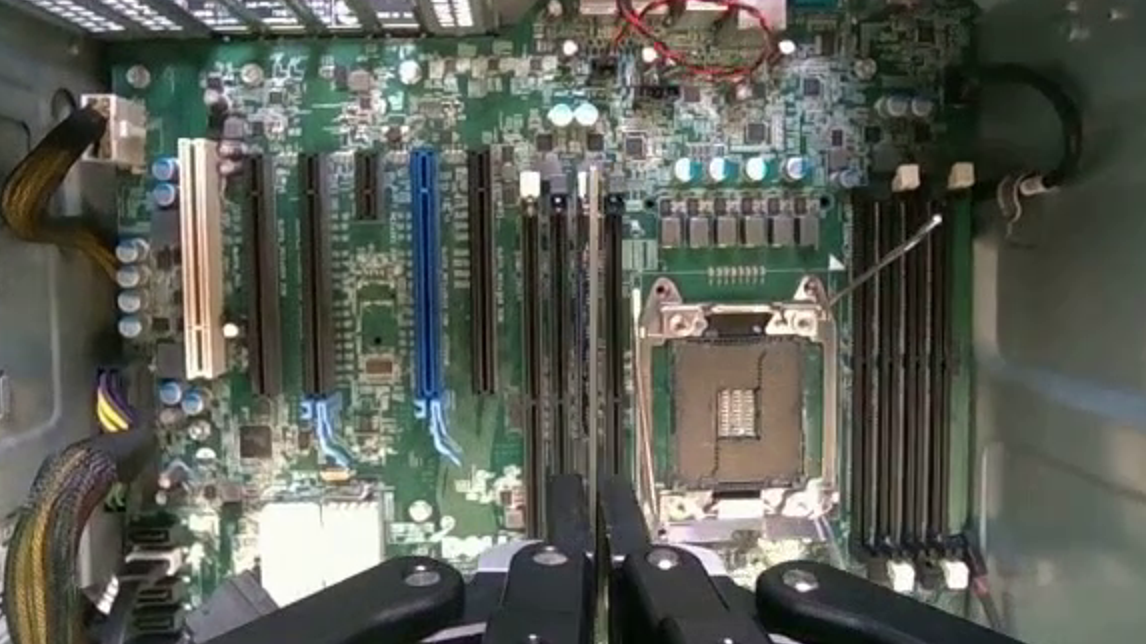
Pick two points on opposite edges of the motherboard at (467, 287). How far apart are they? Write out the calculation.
Real size ≈ 31.6 cm
Opposite edges: (118, 302), (968, 266)
Size in the image = √((968 - 118)² + (302 - 266)²) = 851 px
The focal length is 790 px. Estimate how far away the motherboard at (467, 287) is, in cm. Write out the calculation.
Distance from the camera = focal length · real size / size in the image = 790 · 31.6 / 851 = 29.3 cm
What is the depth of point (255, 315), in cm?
28.1
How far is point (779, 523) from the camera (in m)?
0.297
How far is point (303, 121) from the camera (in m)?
0.289
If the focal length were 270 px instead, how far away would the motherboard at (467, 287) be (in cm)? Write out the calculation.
Distance from the camera = focal length · real size / size in the image = 270 · 31.6 / 851 = 10.0 cm
